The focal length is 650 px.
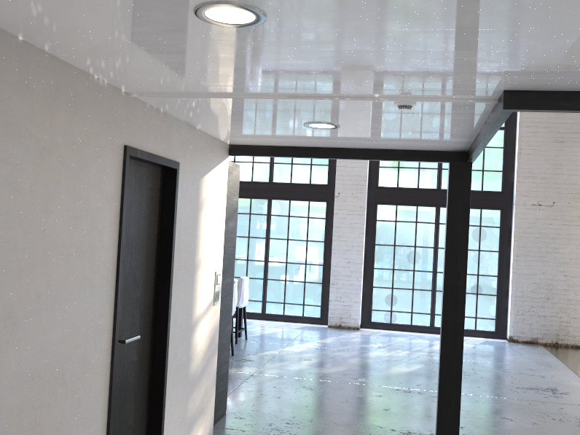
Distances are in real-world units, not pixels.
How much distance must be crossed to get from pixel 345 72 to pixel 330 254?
901 centimetres

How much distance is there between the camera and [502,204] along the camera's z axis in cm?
1101

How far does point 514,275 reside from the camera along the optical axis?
10.7 meters

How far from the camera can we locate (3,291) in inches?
93.5

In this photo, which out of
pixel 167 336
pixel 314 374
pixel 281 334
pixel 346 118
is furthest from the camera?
pixel 281 334

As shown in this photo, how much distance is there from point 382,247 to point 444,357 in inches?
271

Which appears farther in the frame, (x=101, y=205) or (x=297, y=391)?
(x=297, y=391)

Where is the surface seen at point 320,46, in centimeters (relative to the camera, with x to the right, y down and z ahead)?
(11, -60, 228)

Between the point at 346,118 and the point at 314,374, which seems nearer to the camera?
the point at 346,118

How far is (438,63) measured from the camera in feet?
7.92

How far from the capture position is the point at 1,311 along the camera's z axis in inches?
93.3

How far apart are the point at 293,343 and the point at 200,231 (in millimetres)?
5262

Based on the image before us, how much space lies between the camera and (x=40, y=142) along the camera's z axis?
8.40 feet

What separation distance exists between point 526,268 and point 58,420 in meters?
9.26

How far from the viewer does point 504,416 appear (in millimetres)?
6068

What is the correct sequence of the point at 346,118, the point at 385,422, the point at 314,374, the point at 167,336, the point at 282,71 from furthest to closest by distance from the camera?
the point at 314,374
the point at 385,422
the point at 167,336
the point at 346,118
the point at 282,71

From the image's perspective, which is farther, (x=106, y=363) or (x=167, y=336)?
(x=167, y=336)

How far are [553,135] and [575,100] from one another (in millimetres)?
8566

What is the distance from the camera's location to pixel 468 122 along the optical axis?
3.56m

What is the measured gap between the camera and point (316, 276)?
38.2ft

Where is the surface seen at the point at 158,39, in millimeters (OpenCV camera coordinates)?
(-469, -635, 2310)

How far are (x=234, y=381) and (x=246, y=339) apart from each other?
8.60 ft

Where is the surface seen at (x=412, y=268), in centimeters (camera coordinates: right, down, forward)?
(216, 89, 1132)
